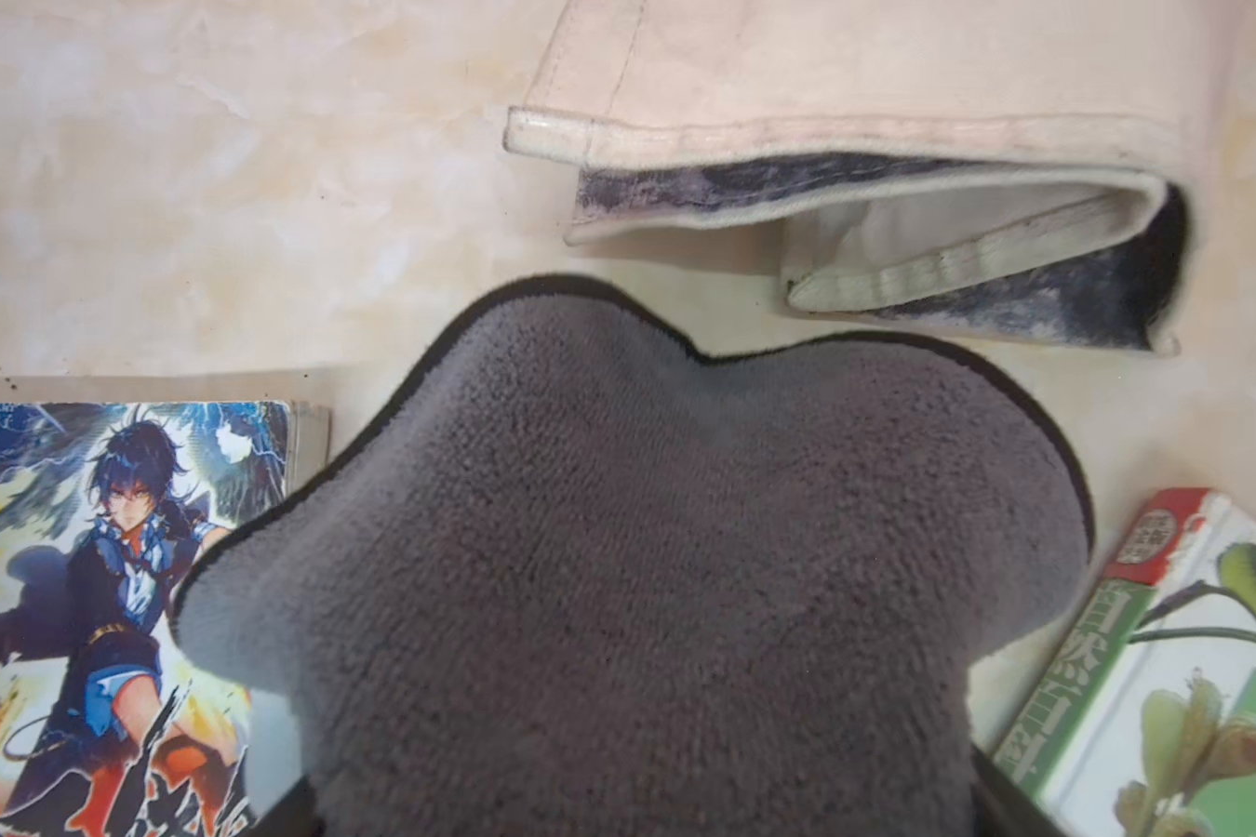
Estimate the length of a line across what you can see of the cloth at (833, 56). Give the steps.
Physical size ~ 18.7 cm
Endpoints: (558, 22), (1217, 104)
Size in the image = sqrt((1217 - 558)**2 + (104 - 22)**2) = 664 px
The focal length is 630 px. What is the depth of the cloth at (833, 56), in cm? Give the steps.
Depth = focal length * physical size / size in the image = 630 * 18.7 / 664 = 17.7 cm
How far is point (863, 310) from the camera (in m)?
0.246
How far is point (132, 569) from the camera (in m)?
0.209
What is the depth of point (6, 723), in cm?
20.0
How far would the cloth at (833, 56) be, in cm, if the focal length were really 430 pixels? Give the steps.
Depth = focal length * physical size / size in the image = 430 * 18.7 / 664 = 12.1 cm
